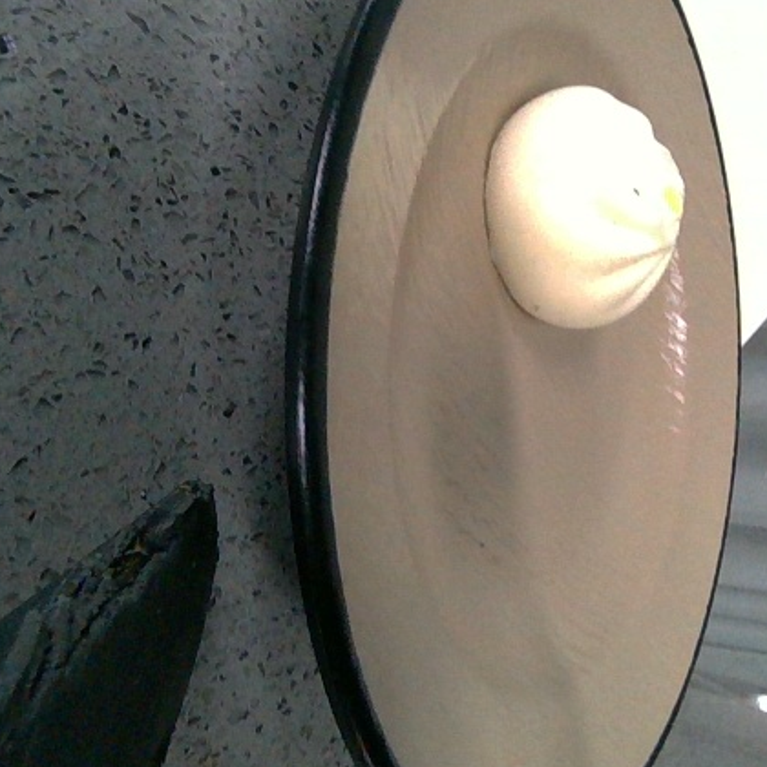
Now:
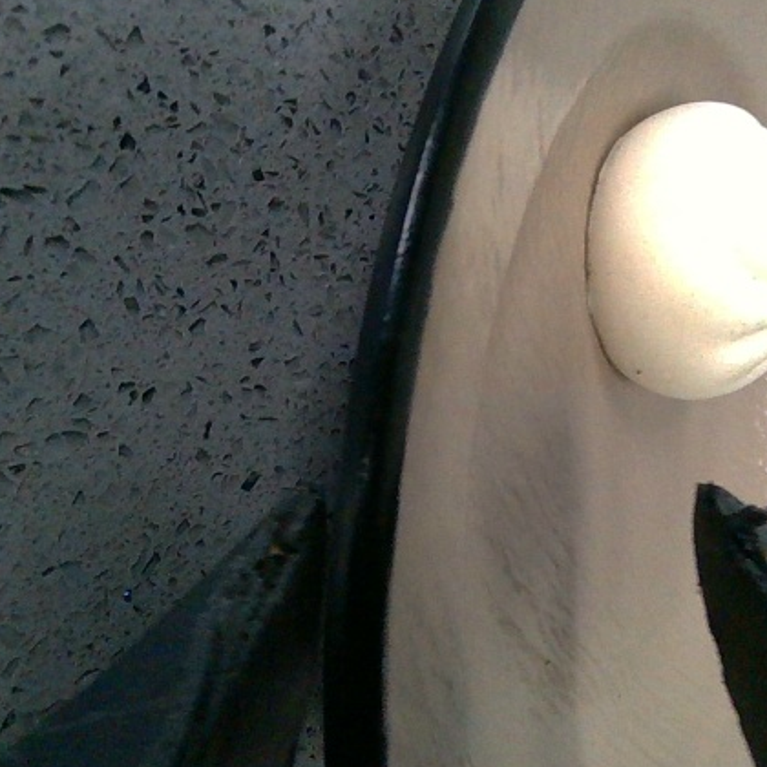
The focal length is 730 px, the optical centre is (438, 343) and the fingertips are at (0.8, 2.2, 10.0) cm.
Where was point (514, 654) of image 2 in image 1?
[453, 539]
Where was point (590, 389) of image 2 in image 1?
[501, 325]
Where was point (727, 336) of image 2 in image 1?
[599, 272]
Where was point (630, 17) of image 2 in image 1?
[498, 21]
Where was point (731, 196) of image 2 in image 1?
[592, 160]
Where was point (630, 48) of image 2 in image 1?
[502, 47]
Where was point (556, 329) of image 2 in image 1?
[465, 277]
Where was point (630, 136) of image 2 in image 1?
[515, 118]
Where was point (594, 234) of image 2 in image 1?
[490, 199]
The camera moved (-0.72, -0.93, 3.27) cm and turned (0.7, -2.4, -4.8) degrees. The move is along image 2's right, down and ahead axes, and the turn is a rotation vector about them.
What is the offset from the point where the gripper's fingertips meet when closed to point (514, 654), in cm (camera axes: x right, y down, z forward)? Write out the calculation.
Match in image 1: (453, 539)
Lens distortion: small
With the camera's turn undone = (453, 539) rotated by (-0.7, 2.4, 4.8) degrees = (467, 551)
Parallax in y = 551 - 654 = -103 px
Pixels from centre = 551 - 343 = 208 px
Depth = (focal length * move down - pixels from centre * move ahead) / parallax = (730 * (-0.93) - 208 * 3.27) / (-103) = (-678.9 - 680.16) / (-103) = -1359.06 / (-103) = 13.2 cm
Right of the camera = (x - centre x) * depth / focal length = (514 - 438) * 13.2 / 730 = 1.4 cm
Down from the camera = (y - centre y) * depth / focal length = (654 - 343) * 13.2 / 730 = 5.6 cm
Offset = (right, down, depth) - fingertips = (1.4, 5.6, 13.2) - (0.8, 2.2, 10.0) = (0.6, 3.4, 3.2) cm
Between the fingers? no
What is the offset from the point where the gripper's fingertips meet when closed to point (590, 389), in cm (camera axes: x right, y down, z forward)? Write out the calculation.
Match in image 1: (501, 325)
Lens distortion: small
With the camera's turn undone = (501, 325) rotated by (-0.7, 2.4, 4.8) degrees = (533, 340)
Parallax in x = 533 - 590 = -57 px
Pixels from centre = 533 - 438 = 95 px
Depth = (focal length * move right - pixels from centre * move ahead) / parallax = (730 * (-0.72) - 95 * 3.27) / (-57) = (-525.6 - 310.65) / (-57) = -836.25 / (-57) = 14.7 cm
Right of the camera = (x - centre x) * depth / focal length = (590 - 438) * 14.7 / 730 = 3.1 cm
Down from the camera = (y - centre y) * depth / focal length = (389 - 343) * 14.7 / 730 = 0.9 cm
Offset = (right, down, depth) - fingertips = (3.1, 0.9, 14.7) - (0.8, 2.2, 10.0) = (2.3, -1.3, 4.7) cm
Between the fingers? no
